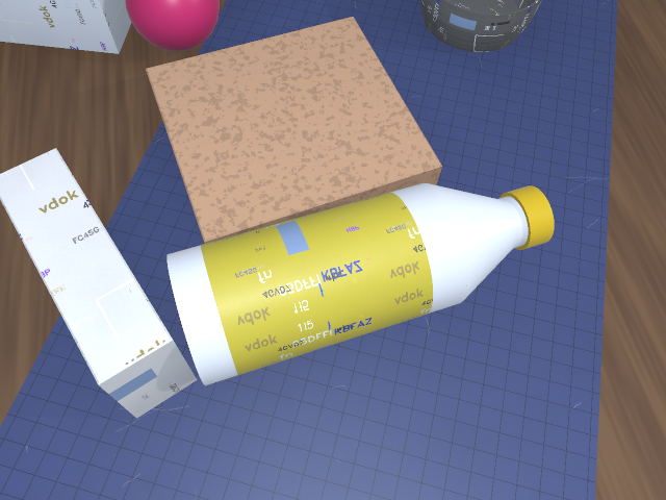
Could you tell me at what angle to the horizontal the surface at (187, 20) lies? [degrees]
75 degrees.
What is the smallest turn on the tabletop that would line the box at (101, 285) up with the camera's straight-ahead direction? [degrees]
39 degrees.
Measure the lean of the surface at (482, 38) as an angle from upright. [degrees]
10 degrees.
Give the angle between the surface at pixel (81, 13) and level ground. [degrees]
90 degrees.
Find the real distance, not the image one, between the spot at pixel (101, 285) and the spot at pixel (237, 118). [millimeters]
127 mm.
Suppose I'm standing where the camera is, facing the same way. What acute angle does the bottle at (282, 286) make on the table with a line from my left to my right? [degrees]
19 degrees.
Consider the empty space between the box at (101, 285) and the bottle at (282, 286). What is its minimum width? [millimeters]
5 mm.
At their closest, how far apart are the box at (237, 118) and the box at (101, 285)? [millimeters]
36 mm.
